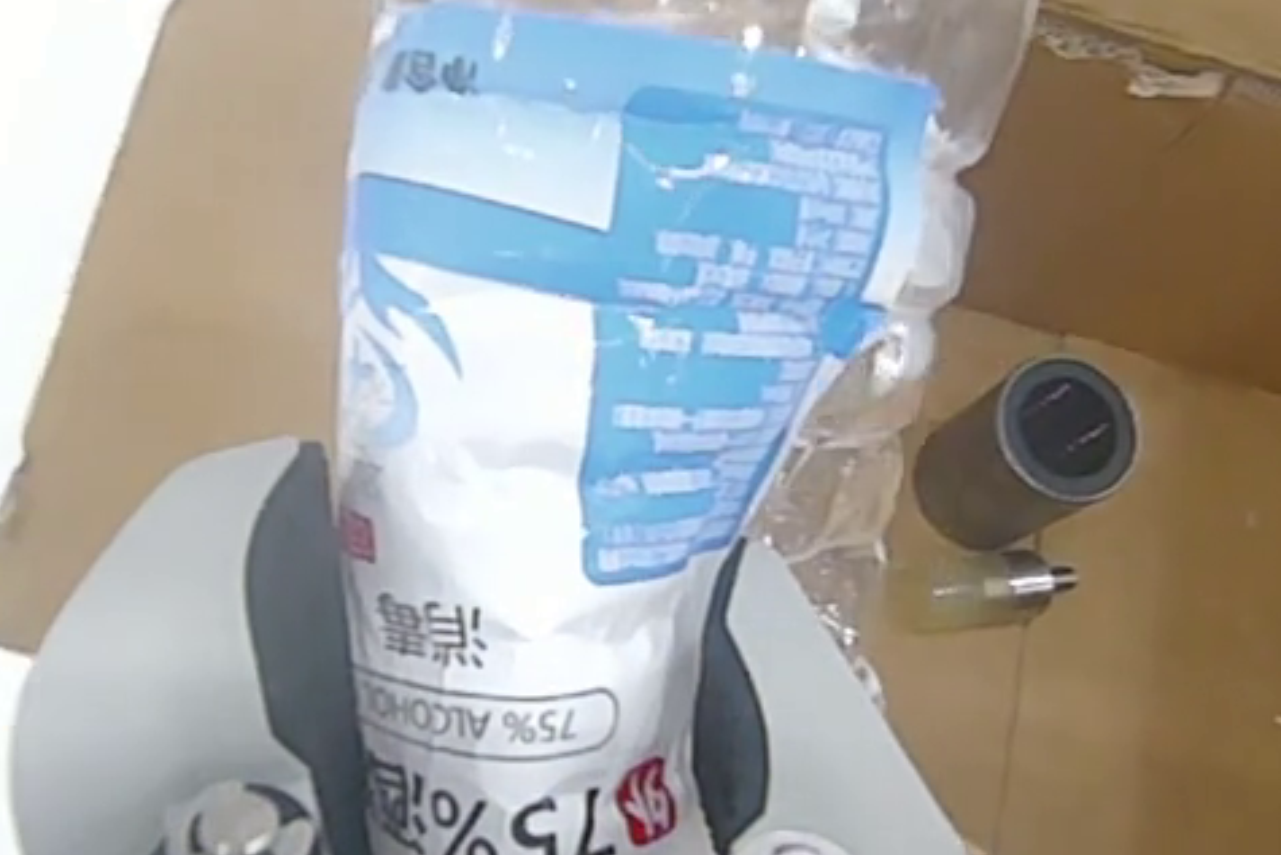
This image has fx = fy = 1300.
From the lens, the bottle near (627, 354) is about 3.7 inches away.
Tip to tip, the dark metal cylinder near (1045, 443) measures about 3.2 inches.
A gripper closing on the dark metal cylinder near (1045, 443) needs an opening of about 1.9 inches.
